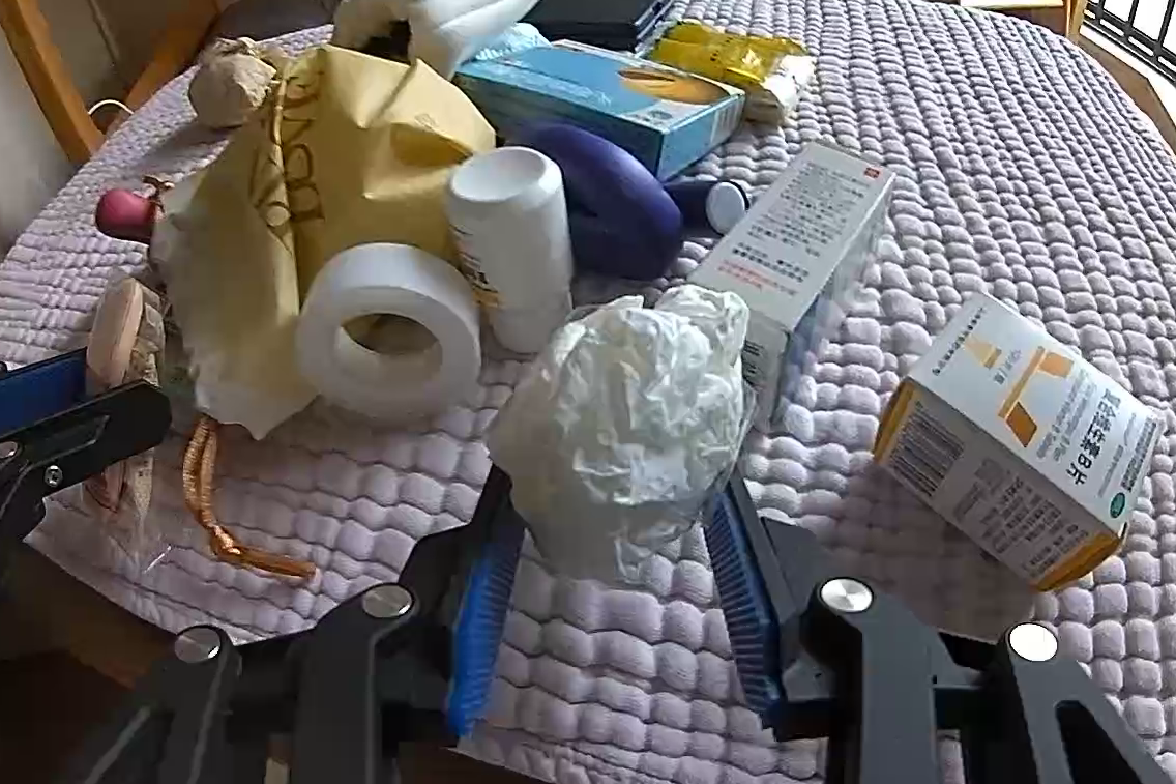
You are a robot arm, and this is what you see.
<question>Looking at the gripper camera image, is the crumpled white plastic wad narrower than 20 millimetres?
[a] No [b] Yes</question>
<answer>a</answer>
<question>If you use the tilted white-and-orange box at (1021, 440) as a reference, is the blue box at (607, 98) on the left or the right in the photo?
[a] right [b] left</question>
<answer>b</answer>
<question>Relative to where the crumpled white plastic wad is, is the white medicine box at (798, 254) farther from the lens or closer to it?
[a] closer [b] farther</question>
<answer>b</answer>
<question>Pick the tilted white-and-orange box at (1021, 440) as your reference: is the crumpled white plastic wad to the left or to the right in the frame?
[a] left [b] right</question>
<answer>a</answer>
